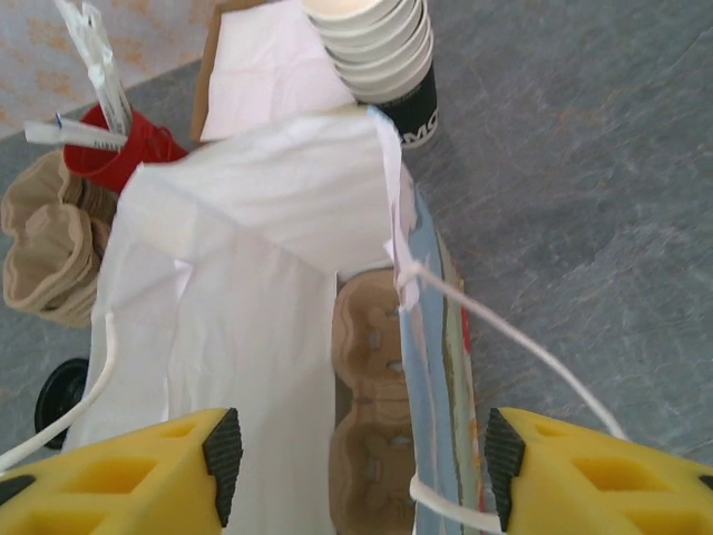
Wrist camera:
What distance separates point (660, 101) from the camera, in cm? About 39.3 cm.
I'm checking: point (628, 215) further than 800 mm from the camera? No
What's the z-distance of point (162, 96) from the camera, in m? I'd say 0.631 m.
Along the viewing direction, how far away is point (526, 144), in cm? 42.3 cm from the camera.
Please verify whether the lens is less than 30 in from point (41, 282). Yes
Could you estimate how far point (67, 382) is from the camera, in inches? It's about 18.2 in away.
